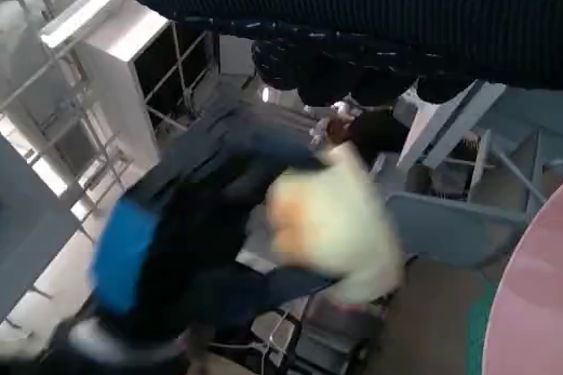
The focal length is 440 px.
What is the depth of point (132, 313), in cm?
17.8
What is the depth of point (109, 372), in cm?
18.4
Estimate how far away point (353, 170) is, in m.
0.17
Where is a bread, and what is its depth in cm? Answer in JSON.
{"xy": [329, 218], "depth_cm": 16.7}
